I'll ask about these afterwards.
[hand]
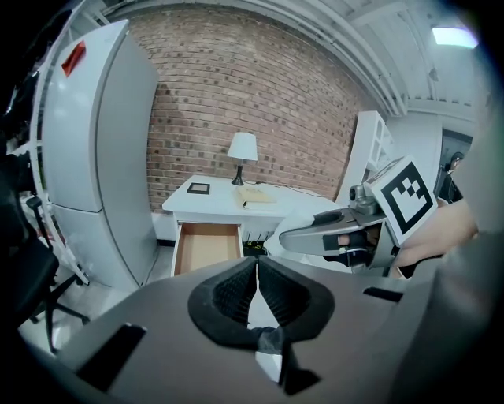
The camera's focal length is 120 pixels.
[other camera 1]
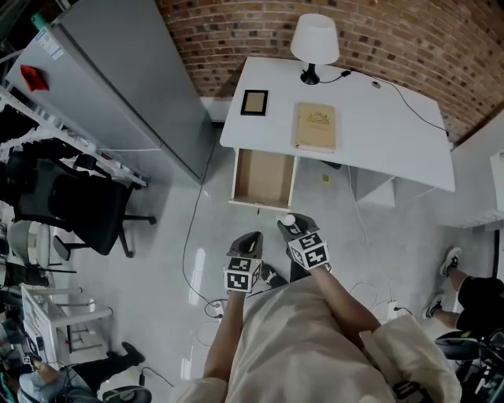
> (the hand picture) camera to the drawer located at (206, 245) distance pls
About 57.9 cm
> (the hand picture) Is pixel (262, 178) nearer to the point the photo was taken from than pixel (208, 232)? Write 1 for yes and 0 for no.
0
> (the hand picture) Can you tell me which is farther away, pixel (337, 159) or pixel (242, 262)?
Pixel (337, 159)
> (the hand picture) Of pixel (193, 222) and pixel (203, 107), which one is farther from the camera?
Pixel (203, 107)
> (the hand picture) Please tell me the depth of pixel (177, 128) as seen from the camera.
About 73.6 cm
